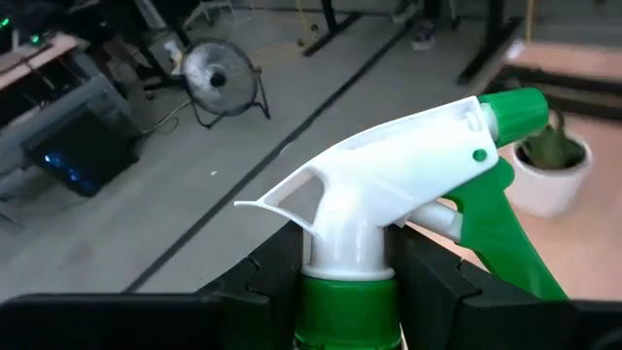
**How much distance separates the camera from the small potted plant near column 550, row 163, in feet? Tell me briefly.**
It's roughly 1.1 feet from the lens.

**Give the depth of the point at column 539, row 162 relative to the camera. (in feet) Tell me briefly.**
Roughly 1.1 feet from the viewpoint.

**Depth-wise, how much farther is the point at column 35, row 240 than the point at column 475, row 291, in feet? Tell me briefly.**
I'd say 6.7 feet.

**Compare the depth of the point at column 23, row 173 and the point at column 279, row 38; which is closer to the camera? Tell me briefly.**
The point at column 23, row 173 is closer to the camera.

